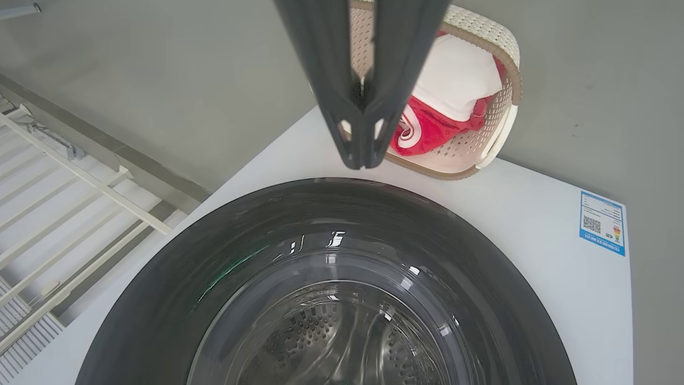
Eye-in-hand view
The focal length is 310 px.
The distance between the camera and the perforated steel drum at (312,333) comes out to 36.8 cm.
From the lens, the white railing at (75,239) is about 134.0 cm away.
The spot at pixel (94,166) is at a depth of 157.3 cm.
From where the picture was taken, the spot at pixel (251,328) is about 35.5 cm away.
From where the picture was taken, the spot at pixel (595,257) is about 40.7 cm away.
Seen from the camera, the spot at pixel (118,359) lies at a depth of 28.6 cm.
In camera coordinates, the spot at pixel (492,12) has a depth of 42.6 cm.
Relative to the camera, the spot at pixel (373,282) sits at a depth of 40.8 cm.
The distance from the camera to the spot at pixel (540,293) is 36.9 cm.
